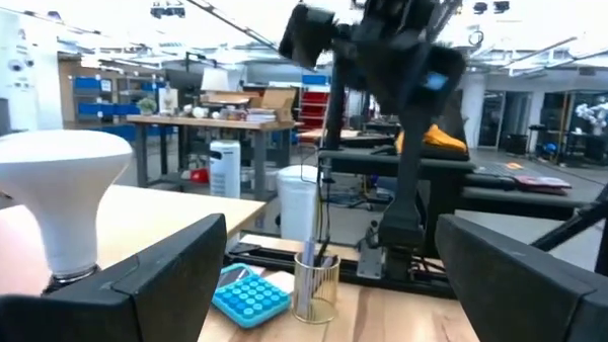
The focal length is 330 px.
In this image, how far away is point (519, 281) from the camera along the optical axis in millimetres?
72

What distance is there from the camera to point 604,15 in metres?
4.370

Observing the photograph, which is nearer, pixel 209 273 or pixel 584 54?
pixel 209 273

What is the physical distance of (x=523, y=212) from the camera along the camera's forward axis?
92.2 centimetres

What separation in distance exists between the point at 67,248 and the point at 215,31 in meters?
5.634

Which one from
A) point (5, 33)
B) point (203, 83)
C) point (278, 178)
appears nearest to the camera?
point (278, 178)

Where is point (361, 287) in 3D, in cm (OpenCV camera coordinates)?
(11.8, 24.1, 67.5)

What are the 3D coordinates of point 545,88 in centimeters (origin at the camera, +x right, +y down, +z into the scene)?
(349.5, -119.6, 470.7)

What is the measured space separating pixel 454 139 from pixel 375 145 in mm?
258

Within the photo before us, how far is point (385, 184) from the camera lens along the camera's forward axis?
130.44 inches

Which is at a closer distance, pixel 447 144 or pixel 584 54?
pixel 447 144

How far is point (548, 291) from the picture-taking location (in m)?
0.064

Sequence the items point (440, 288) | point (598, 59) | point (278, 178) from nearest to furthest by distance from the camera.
point (440, 288) → point (278, 178) → point (598, 59)

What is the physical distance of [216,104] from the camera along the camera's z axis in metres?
2.760

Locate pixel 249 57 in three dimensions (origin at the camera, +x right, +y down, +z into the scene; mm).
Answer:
(-878, -1848, 5304)

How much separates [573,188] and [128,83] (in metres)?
5.754

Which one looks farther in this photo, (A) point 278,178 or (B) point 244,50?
(B) point 244,50

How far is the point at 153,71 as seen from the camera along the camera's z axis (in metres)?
5.323

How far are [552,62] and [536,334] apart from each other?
234.67 inches

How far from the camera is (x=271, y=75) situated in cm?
529.6

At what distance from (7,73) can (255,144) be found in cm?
366.3

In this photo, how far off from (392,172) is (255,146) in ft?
5.748

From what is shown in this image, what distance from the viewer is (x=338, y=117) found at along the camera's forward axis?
1046 millimetres
